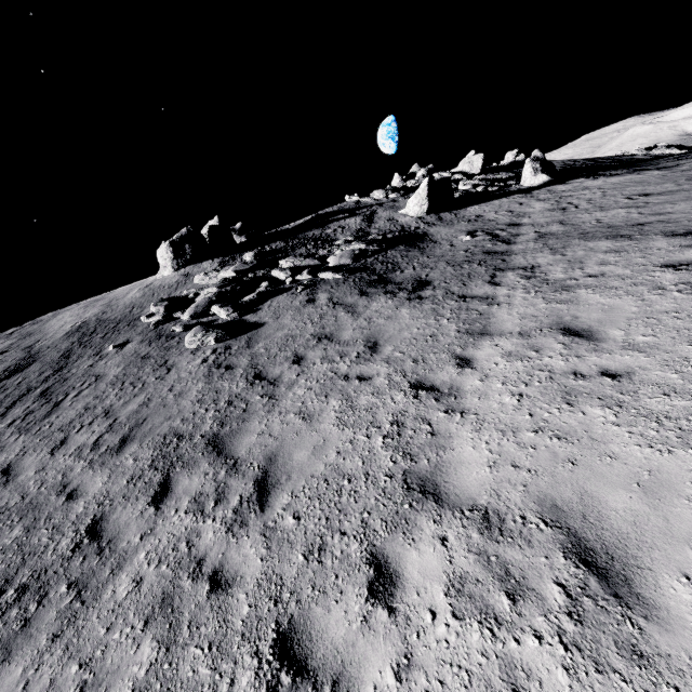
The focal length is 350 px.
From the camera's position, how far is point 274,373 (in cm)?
851

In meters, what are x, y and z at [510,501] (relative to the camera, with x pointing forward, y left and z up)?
(3.74, -1.78, -1.68)

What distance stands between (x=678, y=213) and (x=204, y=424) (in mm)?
13901

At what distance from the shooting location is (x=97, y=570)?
190 inches

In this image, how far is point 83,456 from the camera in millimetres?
7371

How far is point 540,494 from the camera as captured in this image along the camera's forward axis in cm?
367

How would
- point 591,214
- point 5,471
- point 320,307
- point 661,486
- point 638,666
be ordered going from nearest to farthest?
point 638,666 → point 661,486 → point 5,471 → point 320,307 → point 591,214

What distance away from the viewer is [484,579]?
3.18m

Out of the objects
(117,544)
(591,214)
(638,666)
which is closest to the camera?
(638,666)

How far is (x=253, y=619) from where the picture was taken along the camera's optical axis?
361cm

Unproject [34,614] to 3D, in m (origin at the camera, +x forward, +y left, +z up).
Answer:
(4.45, 4.01, -3.46)

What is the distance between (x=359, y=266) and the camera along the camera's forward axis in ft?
48.5

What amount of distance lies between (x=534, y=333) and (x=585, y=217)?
359 inches

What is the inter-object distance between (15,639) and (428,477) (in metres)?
5.44

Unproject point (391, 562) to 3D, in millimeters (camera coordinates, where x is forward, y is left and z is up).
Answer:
(3666, -487, -2297)

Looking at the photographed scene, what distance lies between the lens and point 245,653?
3344 millimetres

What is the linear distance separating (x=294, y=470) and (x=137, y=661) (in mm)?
2607

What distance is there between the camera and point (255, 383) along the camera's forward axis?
8.30 metres

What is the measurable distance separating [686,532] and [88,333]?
60.7 ft

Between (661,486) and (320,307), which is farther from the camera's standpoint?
(320,307)

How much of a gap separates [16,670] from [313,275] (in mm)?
12856

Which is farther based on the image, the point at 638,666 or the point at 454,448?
the point at 454,448

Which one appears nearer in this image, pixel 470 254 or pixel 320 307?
pixel 320 307
